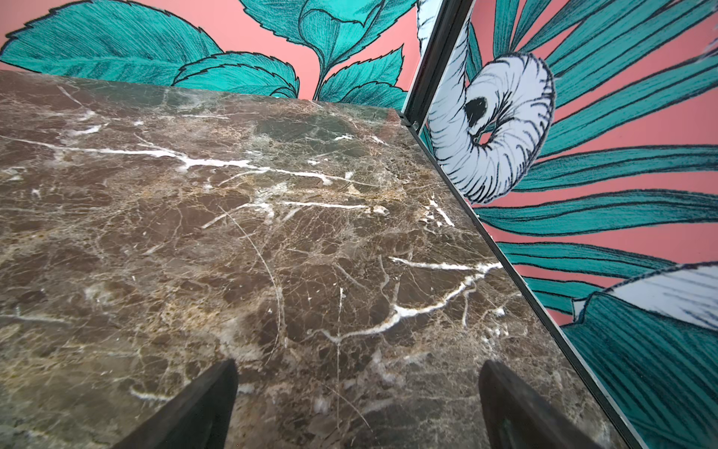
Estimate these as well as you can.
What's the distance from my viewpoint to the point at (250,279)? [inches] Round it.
About 7in.

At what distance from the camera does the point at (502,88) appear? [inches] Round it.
About 13in from the camera.

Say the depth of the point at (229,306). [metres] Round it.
That's 0.17m.

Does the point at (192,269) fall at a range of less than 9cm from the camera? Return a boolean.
False

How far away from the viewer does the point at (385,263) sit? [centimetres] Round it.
About 22cm.

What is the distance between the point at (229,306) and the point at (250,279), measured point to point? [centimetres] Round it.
2cm

